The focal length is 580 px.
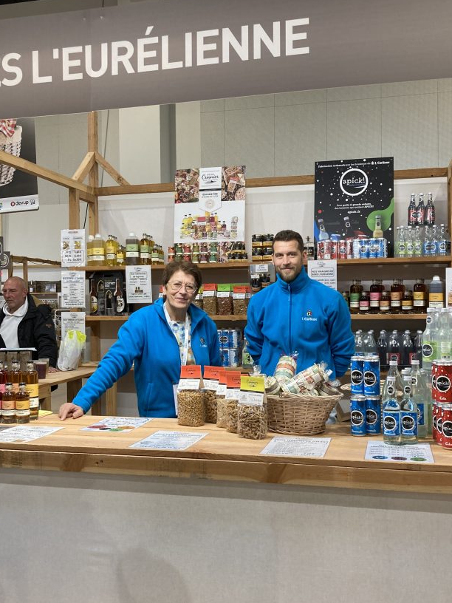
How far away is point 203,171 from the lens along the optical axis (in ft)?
16.8

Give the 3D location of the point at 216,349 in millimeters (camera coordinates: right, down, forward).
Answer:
(-50, 242, 2957)

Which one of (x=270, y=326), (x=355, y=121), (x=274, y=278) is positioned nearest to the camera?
(x=270, y=326)

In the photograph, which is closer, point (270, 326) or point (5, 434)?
point (5, 434)

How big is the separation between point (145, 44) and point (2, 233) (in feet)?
28.6

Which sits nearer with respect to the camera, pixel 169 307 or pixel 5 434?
pixel 5 434

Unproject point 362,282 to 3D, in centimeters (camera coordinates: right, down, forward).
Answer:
(115, -16, 495)

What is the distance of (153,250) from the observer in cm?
516

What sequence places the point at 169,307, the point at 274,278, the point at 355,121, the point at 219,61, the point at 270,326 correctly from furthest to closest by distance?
the point at 355,121 → the point at 274,278 → the point at 270,326 → the point at 169,307 → the point at 219,61

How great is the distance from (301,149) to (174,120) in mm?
1749

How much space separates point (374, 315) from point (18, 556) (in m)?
3.23

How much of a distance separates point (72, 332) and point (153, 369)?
260 centimetres

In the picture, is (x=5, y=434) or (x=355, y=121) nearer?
(x=5, y=434)

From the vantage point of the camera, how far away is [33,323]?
203 inches

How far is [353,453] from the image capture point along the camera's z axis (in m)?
1.81

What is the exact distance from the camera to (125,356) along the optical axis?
265cm

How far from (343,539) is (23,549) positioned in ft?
3.71

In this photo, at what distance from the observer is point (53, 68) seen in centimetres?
193

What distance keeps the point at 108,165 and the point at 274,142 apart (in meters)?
2.92

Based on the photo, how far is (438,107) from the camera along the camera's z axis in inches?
285

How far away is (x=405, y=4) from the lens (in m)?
1.67

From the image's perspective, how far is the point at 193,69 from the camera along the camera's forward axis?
1.82 meters

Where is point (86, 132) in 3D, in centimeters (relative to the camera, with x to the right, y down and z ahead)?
(-225, -272, 948)
